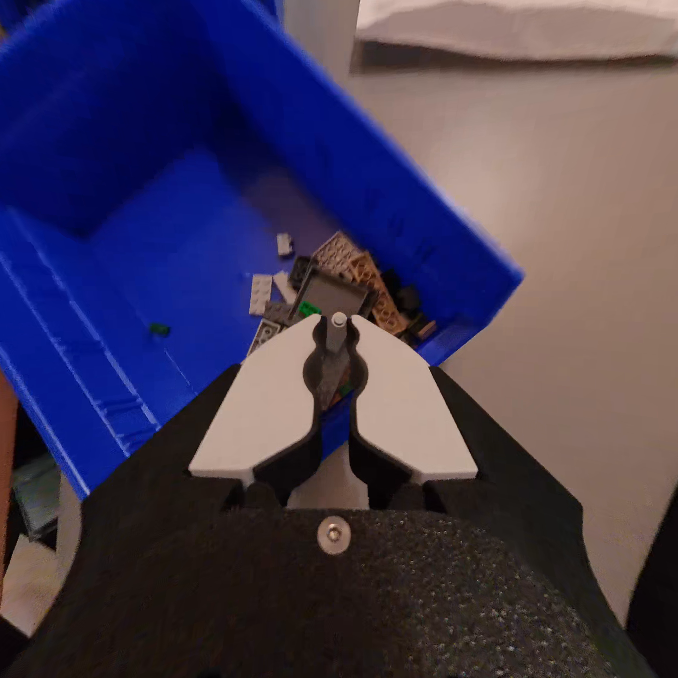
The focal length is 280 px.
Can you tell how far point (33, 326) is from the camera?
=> The distance from the camera to point (33, 326) is 16.3 cm.
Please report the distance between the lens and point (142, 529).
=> In camera coordinates, point (142, 529) has a depth of 5.3 cm.
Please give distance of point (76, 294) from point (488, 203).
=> A string stretched from point (76, 294) to point (488, 203) would measure 32.0 cm.
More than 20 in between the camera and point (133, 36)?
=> Nope
